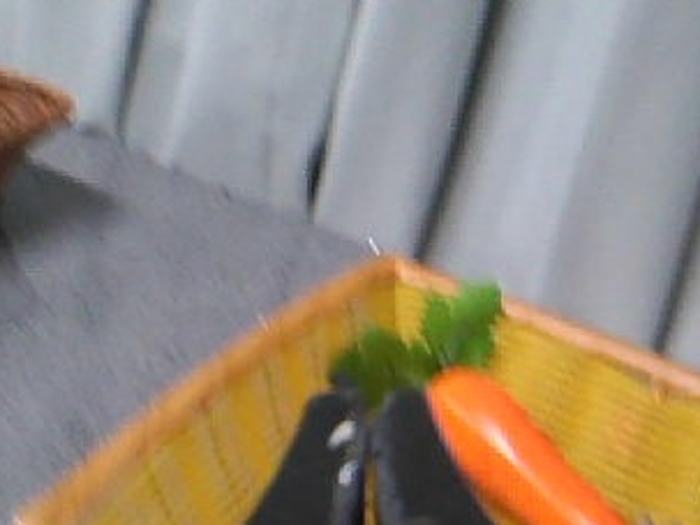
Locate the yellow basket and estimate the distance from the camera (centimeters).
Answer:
[195, 475], 43.3 centimeters

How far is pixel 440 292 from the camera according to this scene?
0.578 m

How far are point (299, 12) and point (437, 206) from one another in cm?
16.0

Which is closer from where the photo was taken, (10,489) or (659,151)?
(10,489)

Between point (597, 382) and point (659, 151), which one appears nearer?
point (597, 382)

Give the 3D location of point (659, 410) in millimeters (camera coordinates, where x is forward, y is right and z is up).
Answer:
(535, 145, -68)

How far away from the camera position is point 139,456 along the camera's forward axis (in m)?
0.407

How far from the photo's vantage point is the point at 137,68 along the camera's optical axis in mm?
818

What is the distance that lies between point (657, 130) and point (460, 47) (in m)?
0.131

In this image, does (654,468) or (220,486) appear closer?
(220,486)

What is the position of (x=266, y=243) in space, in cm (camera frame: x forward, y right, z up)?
(72.0, -5.3, 1.2)

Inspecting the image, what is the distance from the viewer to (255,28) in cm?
73.2

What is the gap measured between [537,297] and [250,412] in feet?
1.022

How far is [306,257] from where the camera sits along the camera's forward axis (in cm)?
71.6

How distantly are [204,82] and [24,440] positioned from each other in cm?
33.4

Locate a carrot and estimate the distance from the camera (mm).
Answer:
(544,489), 479 mm

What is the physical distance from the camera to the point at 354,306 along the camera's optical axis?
55.8cm

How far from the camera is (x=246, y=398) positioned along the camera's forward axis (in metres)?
0.470

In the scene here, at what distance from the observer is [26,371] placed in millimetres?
542
